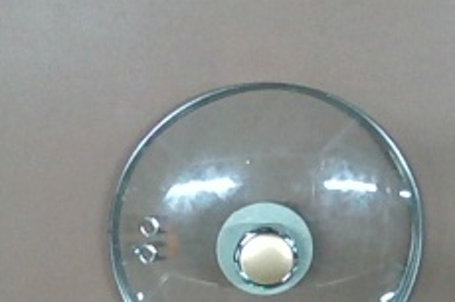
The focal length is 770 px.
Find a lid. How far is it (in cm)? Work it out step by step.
Position in the image: (268, 212)
Opposite edges: (111, 233), (422, 233)
Span in the image = 422 − 111 = 311 px
True span ≈ 24.1 cm
Depth = focal length × true span / span in the image = 770 × 24.1 / 311 = 59.7 cm
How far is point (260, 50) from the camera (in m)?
0.572
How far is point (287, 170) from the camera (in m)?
0.588
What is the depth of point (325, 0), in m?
0.563
